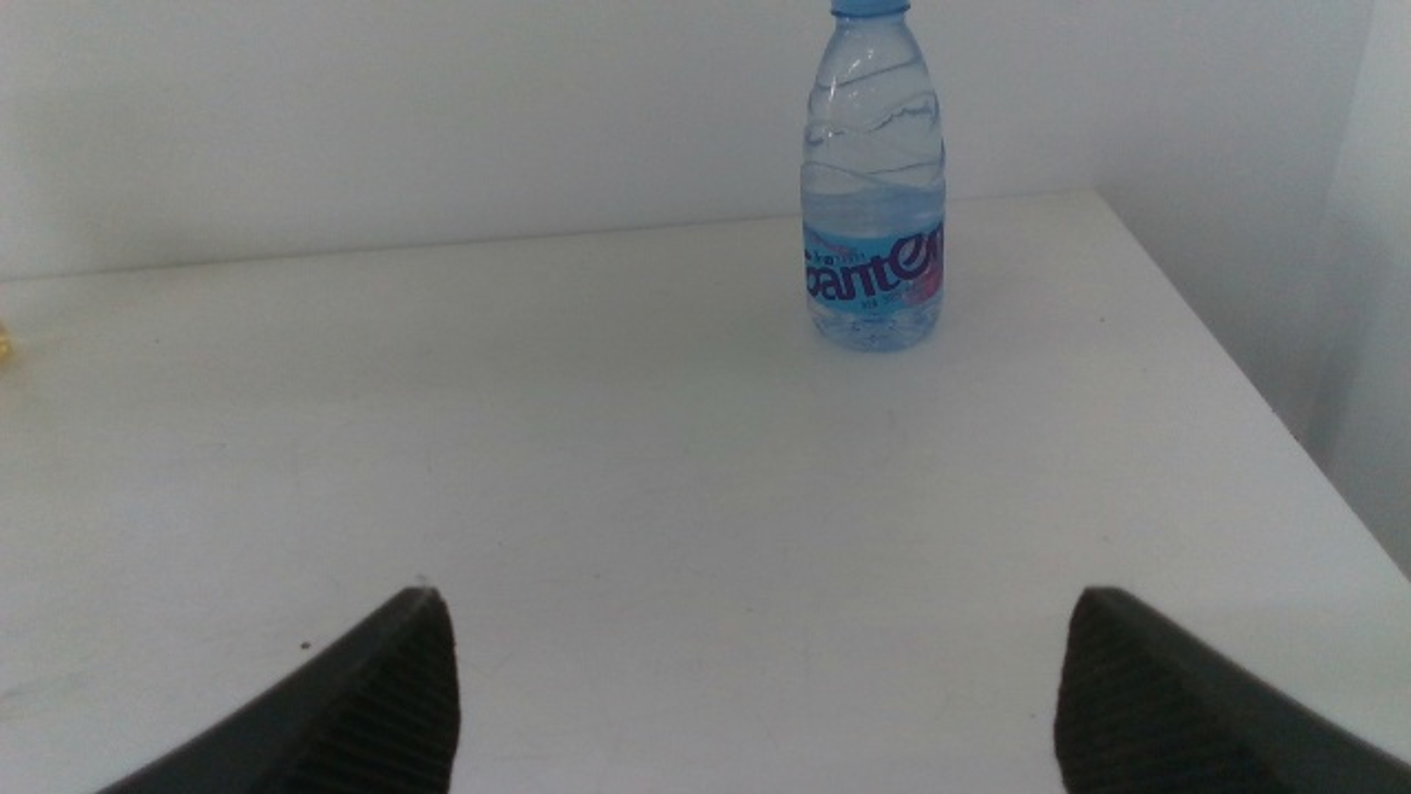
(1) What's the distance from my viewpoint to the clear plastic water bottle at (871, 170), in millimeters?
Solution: 425 mm
